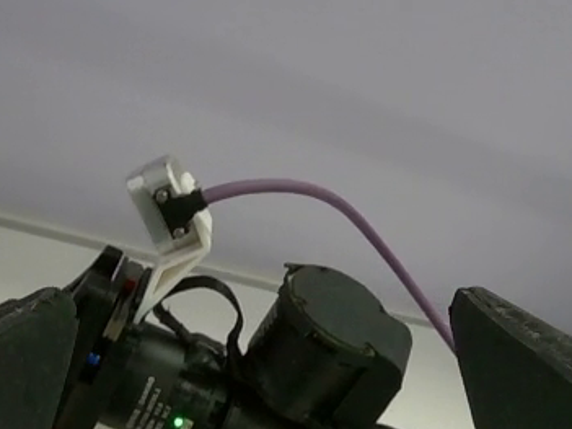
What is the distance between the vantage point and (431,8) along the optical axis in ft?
2.401

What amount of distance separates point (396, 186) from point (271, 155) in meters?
0.180

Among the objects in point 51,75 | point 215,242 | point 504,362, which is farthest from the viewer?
point 215,242

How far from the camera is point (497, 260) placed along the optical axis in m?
0.964

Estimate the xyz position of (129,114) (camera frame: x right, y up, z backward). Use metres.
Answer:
(-0.181, 0.115, -0.740)

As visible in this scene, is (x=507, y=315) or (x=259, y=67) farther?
(x=259, y=67)

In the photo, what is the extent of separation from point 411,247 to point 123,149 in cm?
42.6

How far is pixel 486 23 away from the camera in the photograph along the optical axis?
75.3 centimetres

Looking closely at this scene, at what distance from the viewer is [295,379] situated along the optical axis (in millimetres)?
289

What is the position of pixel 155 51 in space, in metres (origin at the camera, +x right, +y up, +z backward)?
(-0.143, 0.179, -0.706)

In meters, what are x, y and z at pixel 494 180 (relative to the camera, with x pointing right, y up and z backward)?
(0.288, 0.047, -0.880)

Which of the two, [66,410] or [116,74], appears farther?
[116,74]

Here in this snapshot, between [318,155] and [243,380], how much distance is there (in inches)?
20.88

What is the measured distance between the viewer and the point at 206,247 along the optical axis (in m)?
0.302

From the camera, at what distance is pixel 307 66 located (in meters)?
0.744

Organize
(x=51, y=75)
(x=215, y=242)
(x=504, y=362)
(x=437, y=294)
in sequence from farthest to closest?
(x=437, y=294) → (x=215, y=242) → (x=51, y=75) → (x=504, y=362)

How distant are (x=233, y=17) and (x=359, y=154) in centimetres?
23.7

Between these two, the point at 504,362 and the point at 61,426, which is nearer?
the point at 504,362

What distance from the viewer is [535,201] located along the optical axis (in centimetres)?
91.3

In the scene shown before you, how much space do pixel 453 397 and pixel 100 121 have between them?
0.576 meters

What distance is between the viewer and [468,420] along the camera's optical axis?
82.5cm

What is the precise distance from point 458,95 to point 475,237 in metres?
0.233

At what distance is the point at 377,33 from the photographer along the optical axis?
0.737 metres
